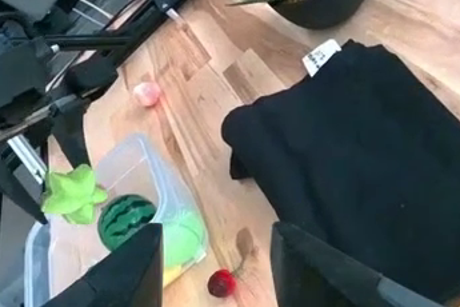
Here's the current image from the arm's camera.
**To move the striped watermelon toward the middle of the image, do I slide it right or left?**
Right.

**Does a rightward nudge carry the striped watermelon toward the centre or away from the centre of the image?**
Toward the centre.

